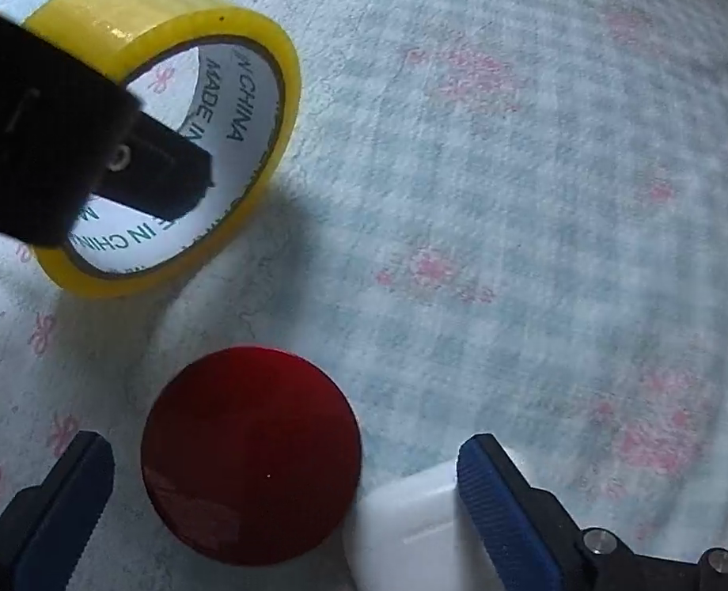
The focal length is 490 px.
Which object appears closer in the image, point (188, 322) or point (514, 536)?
point (514, 536)

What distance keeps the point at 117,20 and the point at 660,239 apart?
7.50 inches

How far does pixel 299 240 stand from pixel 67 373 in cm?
9.2

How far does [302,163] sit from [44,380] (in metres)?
0.121

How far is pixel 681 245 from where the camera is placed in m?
0.164

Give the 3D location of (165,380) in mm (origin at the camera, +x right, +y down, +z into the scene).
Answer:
(-62, 27, 143)

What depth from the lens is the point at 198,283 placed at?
0.508 feet

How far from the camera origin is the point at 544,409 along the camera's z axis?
14.2 cm

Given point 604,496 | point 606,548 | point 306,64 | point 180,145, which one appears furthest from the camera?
point 306,64

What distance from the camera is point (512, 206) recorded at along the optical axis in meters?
0.167

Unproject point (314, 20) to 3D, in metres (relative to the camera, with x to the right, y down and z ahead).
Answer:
(-0.018, -0.127, 0.198)

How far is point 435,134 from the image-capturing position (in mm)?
176

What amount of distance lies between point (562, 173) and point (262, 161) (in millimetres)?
112

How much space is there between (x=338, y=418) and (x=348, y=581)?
5.9 cm

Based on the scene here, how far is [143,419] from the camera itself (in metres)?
0.139

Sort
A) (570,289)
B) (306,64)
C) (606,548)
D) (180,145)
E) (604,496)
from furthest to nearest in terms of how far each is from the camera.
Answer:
1. (306,64)
2. (570,289)
3. (604,496)
4. (180,145)
5. (606,548)

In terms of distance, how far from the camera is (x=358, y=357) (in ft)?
0.484

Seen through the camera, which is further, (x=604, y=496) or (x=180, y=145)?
(x=604, y=496)

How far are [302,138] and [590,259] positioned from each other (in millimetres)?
114

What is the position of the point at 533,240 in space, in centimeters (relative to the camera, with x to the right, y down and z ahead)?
(6.0, -1.9, 16.2)

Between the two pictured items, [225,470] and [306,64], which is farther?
[306,64]

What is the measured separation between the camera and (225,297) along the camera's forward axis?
0.504 feet

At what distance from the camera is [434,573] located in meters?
0.113
